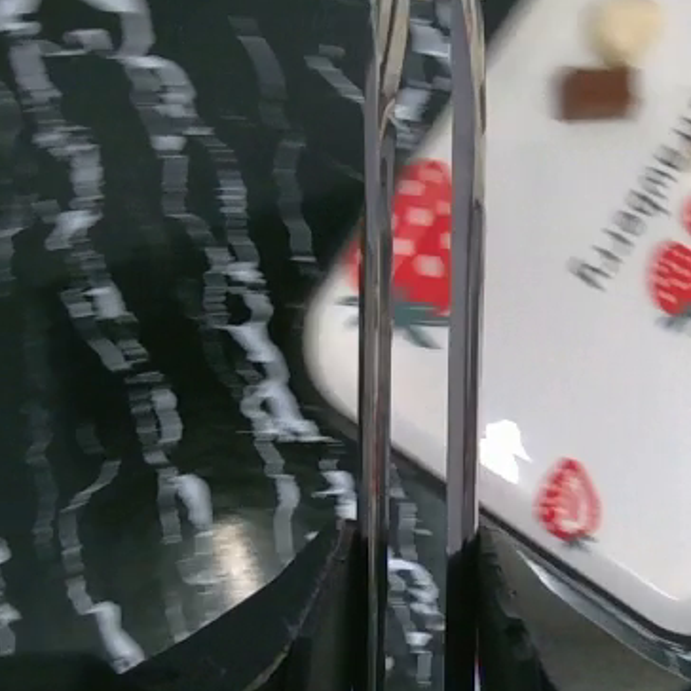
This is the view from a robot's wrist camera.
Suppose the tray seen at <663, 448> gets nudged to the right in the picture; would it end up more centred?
no

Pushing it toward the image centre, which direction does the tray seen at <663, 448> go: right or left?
left

